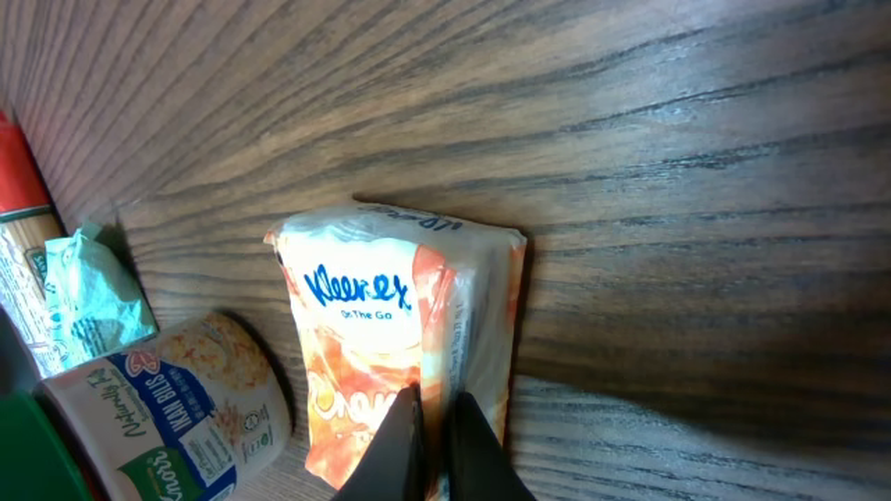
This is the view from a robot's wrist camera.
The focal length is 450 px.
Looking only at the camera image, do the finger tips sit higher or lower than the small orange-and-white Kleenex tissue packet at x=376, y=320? Lower.
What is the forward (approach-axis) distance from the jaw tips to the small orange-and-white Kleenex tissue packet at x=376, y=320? 0.9 cm.
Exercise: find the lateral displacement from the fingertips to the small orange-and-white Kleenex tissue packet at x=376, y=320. 1.4 cm to the left.
